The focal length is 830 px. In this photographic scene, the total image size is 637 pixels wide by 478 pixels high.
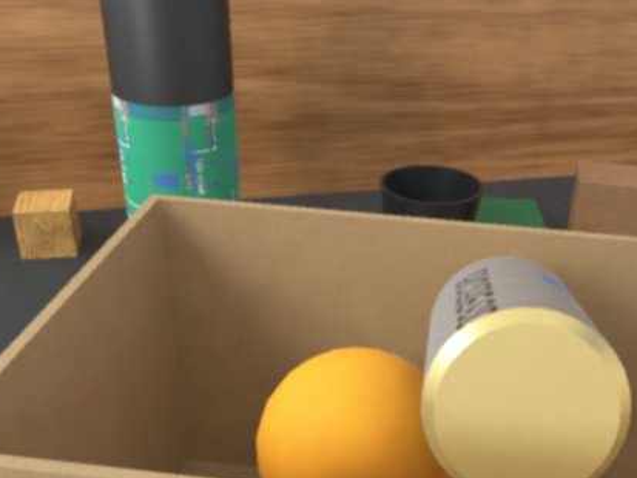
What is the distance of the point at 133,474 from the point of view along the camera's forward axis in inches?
9.49

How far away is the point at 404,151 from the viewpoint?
0.91 metres

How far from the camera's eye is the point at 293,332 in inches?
17.34

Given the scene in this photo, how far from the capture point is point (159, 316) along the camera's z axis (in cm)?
43.4

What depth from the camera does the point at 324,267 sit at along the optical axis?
16.53 inches

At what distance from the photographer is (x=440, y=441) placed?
0.26 m

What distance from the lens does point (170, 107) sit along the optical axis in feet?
1.98

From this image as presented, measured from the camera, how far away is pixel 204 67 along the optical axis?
1.975 feet
